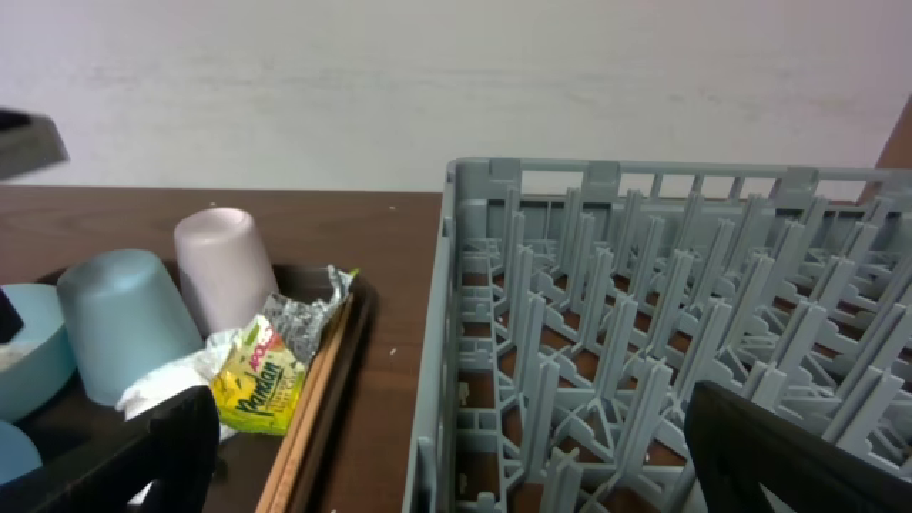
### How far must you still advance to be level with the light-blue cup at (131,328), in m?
around 0.162m

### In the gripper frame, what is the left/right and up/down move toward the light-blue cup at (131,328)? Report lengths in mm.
left by 196mm, then down by 86mm

